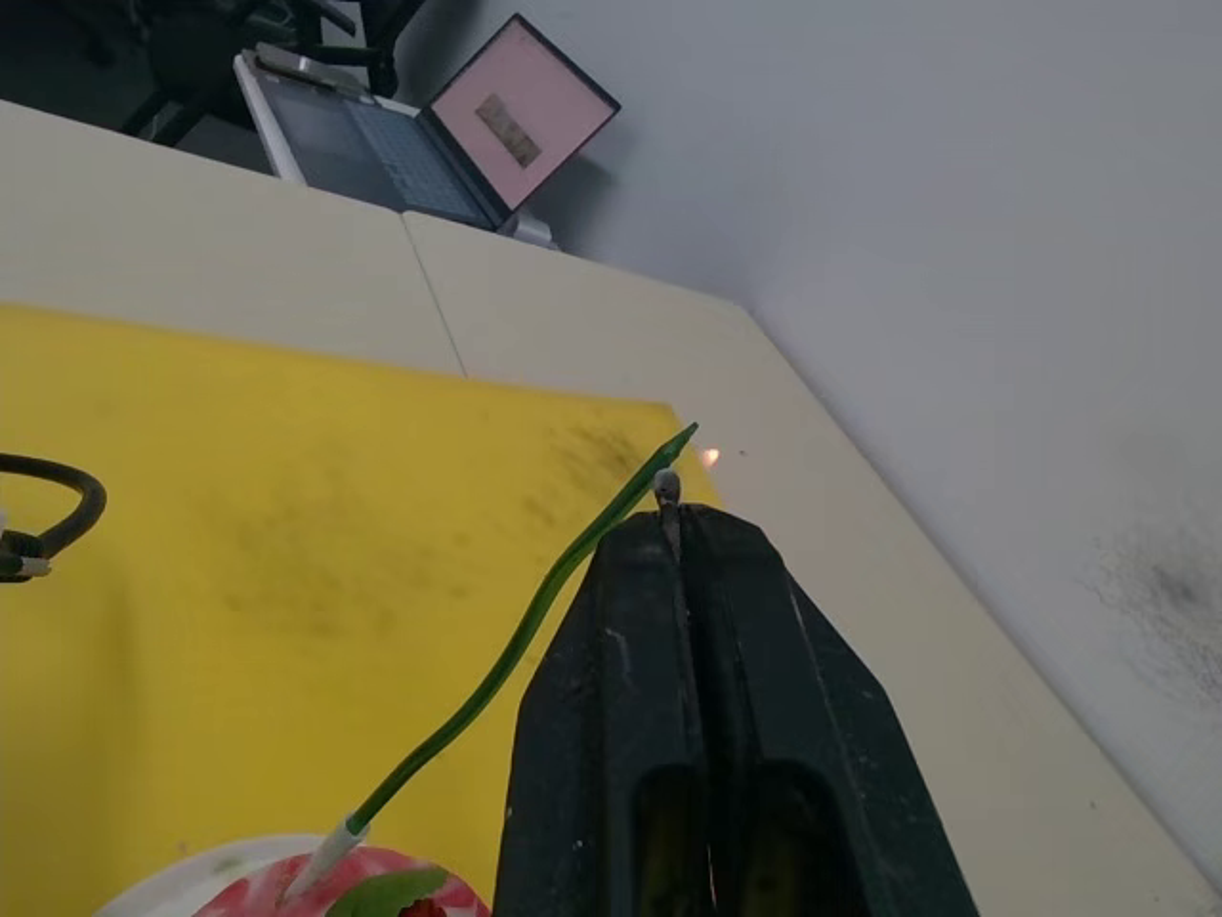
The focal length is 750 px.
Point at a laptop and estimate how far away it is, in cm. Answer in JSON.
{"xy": [520, 109], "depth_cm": 98.4}
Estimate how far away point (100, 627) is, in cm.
22.6
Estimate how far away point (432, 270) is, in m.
0.516
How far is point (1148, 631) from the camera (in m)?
0.512
